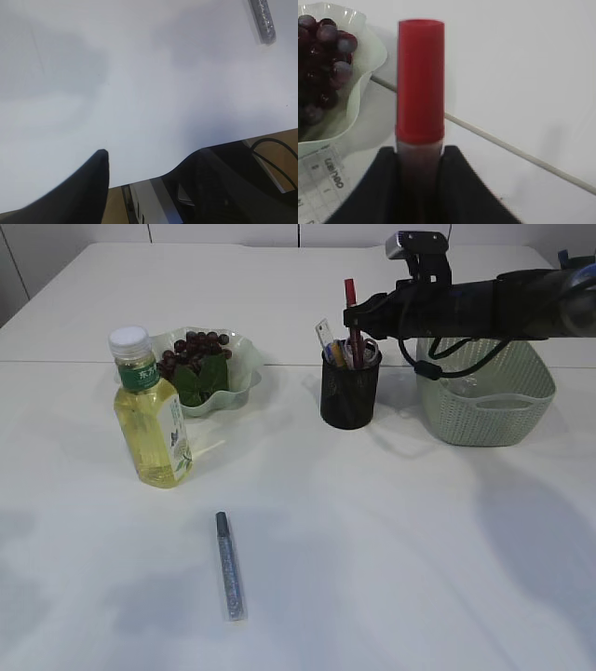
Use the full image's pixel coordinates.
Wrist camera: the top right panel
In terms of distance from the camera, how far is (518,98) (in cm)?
33.0

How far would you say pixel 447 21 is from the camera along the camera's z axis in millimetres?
421

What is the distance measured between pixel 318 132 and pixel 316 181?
0.21 m

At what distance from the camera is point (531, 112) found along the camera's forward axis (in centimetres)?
31.9

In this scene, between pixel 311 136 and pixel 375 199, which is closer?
pixel 375 199

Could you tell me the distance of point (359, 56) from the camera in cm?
34.2

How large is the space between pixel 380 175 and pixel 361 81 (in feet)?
0.70

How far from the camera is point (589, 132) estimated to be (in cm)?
29.7

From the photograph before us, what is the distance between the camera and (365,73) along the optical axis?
30.4 centimetres

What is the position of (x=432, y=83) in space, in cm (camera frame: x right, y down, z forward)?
(-0.4, -0.7, 9.7)

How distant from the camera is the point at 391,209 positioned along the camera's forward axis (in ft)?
0.31

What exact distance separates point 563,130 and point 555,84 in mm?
49

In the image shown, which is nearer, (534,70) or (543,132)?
(543,132)

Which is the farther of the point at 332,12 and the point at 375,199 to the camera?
the point at 332,12

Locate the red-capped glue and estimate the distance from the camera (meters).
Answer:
(420,86), 0.097 meters

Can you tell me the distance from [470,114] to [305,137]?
14.2 cm

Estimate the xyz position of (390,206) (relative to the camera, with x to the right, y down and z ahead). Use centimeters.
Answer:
(-1.3, 2.2, 9.3)

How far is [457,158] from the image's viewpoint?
11.0cm
